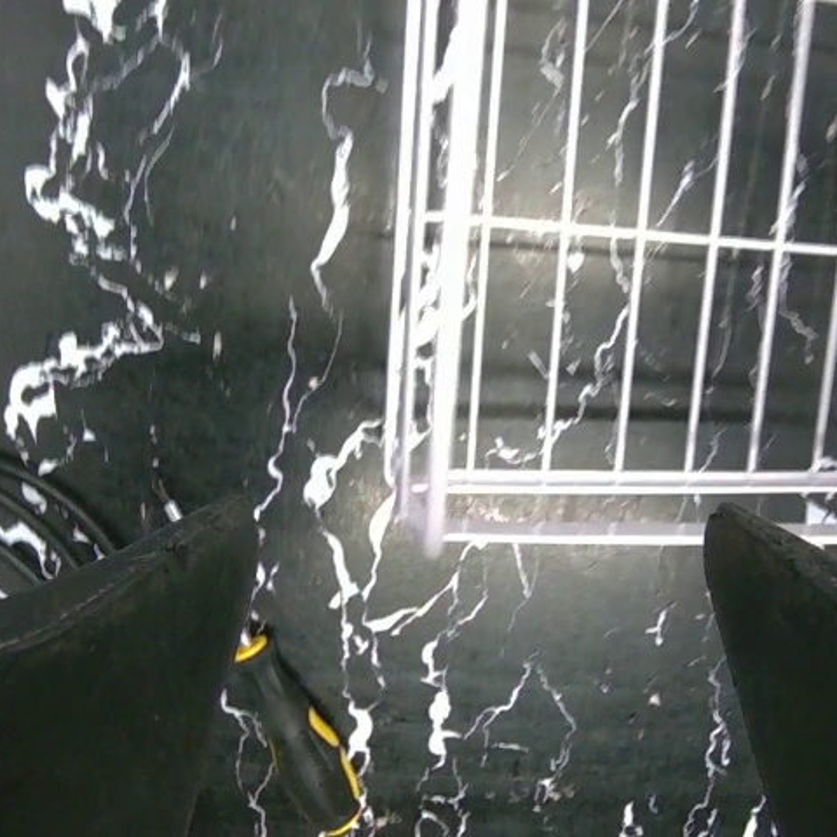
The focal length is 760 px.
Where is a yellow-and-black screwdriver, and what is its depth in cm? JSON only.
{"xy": [297, 741], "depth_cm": 28.8}
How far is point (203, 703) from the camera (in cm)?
12.2
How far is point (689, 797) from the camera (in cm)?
35.2
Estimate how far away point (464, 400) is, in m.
0.30
